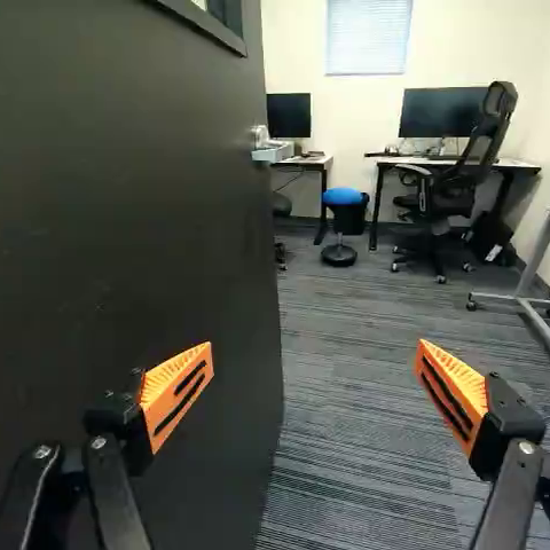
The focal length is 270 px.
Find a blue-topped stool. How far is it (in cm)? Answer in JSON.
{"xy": [346, 201], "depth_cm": 198.2}
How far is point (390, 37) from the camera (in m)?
2.254
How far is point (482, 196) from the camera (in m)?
2.589
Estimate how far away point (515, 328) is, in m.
1.574
